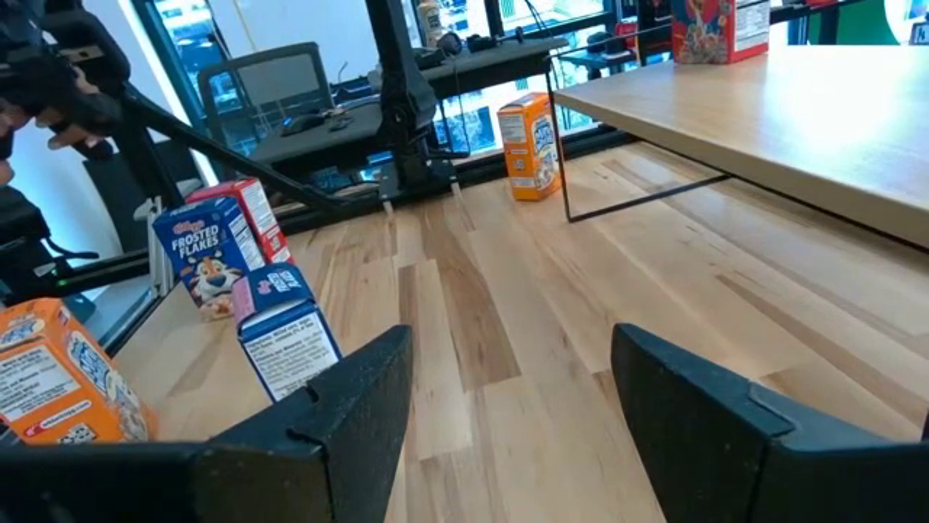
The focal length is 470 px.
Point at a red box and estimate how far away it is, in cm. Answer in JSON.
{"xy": [720, 28], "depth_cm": 39.5}
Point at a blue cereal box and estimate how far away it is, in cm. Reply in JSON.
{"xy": [285, 336], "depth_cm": 23.4}
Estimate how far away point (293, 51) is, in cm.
164.2
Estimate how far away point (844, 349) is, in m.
0.291
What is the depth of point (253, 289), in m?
0.257
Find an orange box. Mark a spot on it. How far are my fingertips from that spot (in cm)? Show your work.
Where the fingertips would meet: at (518, 342), depth: about 10.9 cm
Orange box: at (524, 116), depth: about 57.3 cm
Forward = object depth - fingertip depth = 57.3 - 10.9 = 46.4 cm
Right of the fingertips: about 5.2 cm
Down from the fingertips: about -19.5 cm
Distance = sqrt(forward^2 + right^2 + down^2) = sqrt(46.4^2 + 5.2^2 + (-19.5)^2) = 50.6 cm
